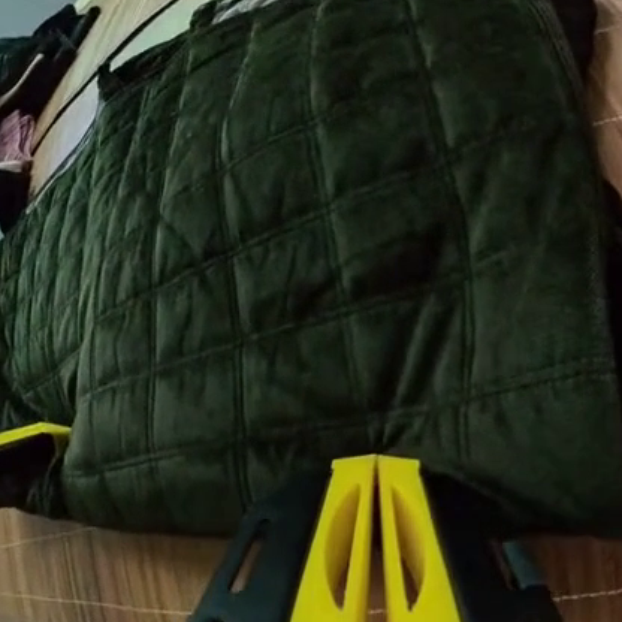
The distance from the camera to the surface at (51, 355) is 29.3 centimeters.
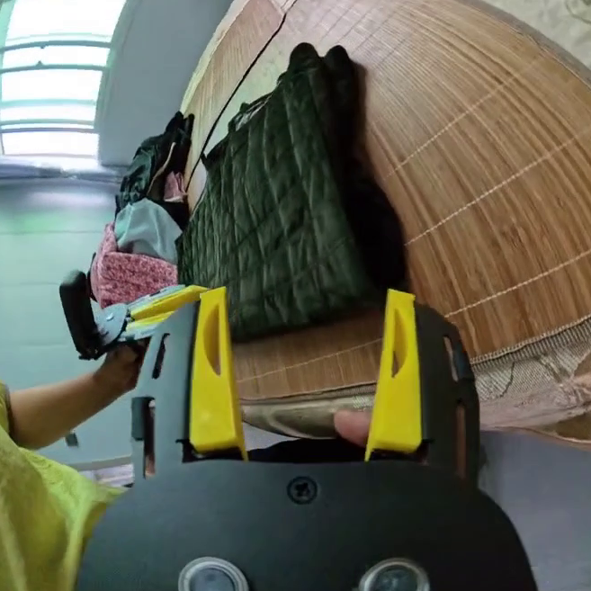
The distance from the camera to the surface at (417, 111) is 15.4 centimeters.
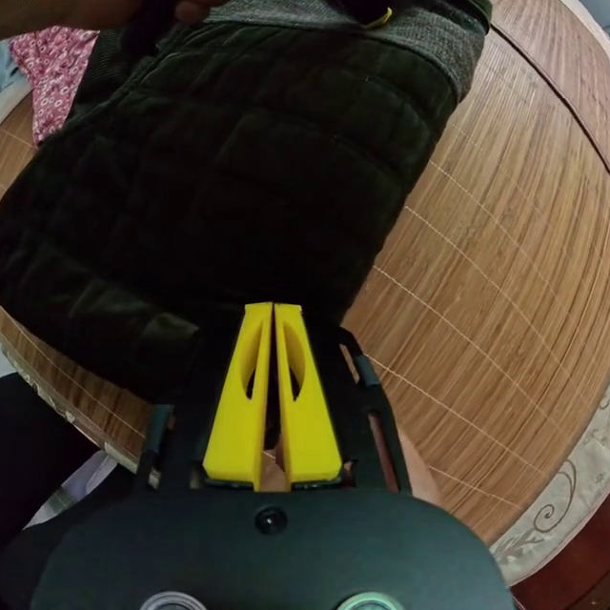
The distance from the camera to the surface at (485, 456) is 23.3 centimeters.
